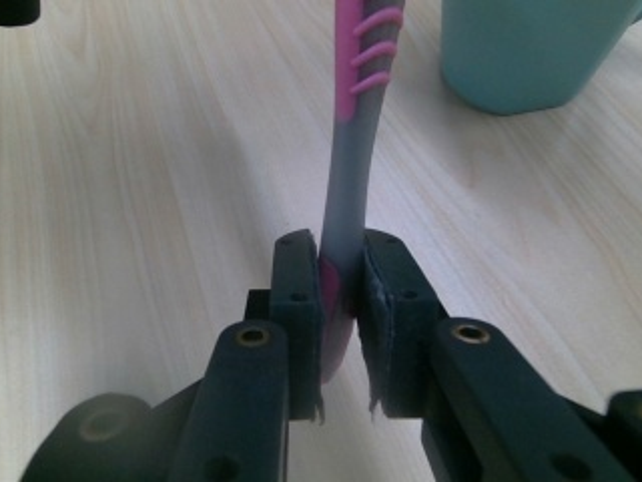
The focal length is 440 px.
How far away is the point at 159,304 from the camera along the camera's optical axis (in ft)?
0.624

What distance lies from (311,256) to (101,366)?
13.6 cm

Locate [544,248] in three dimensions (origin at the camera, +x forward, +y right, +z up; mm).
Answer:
(185, 92, -3)

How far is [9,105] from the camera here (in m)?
0.265

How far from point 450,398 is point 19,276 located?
0.217 m

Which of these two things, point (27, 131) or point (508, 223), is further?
point (27, 131)

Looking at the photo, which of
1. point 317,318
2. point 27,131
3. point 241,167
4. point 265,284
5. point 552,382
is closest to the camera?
point 317,318

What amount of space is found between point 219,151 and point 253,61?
6.9 centimetres

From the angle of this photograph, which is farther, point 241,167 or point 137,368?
point 241,167

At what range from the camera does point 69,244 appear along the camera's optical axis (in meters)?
0.210

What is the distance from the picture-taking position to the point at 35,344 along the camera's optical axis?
0.611 ft

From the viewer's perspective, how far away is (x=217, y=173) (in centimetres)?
22.2

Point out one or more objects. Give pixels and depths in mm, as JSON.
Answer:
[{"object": "teal cup", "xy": [522, 51], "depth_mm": 185}, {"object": "toothbrush", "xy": [352, 181], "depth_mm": 86}]

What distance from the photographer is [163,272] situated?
19.8cm

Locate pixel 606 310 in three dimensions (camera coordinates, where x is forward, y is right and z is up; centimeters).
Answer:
(17.0, 10.8, -2.6)

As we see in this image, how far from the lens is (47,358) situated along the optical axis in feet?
0.600

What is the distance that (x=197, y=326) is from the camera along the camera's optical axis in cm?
18.4

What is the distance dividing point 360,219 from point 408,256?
12mm
